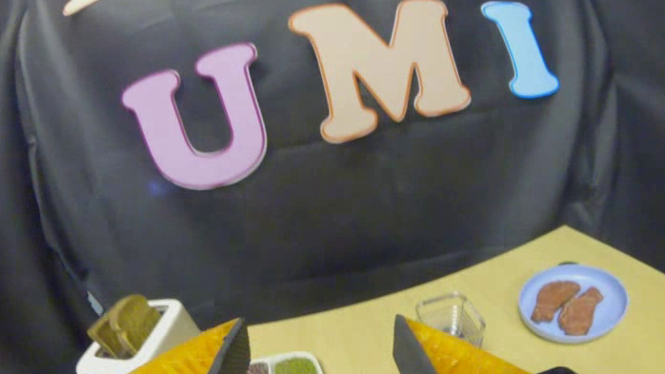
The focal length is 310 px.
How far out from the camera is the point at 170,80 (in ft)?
1.73

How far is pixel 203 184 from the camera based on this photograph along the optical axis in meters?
0.57

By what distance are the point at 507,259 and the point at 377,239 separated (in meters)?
0.28

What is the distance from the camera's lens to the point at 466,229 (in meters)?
0.67

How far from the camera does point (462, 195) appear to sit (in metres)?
0.65

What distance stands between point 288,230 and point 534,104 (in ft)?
2.24

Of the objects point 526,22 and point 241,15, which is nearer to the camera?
point 241,15

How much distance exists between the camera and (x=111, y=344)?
0.878 feet

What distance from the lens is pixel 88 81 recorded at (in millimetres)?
495

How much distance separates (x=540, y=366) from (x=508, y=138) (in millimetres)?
560

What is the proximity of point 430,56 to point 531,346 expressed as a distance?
2.087 feet

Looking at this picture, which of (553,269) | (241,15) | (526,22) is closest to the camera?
(553,269)

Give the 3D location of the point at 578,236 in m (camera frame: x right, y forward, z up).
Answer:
(0.575, 0.553, -0.122)

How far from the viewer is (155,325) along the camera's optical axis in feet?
1.09

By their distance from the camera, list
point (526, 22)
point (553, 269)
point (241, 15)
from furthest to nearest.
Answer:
point (526, 22) > point (241, 15) > point (553, 269)

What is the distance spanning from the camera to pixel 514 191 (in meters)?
0.67

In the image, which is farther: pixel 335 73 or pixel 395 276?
pixel 395 276

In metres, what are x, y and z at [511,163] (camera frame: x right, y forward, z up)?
(0.422, 0.654, 0.070)

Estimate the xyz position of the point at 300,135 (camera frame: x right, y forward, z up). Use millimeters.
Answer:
(-60, 581, 112)

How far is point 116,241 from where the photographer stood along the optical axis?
56.3 centimetres

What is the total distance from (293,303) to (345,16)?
70.7 cm

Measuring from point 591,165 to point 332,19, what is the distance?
0.83 meters

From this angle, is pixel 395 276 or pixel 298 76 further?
pixel 395 276
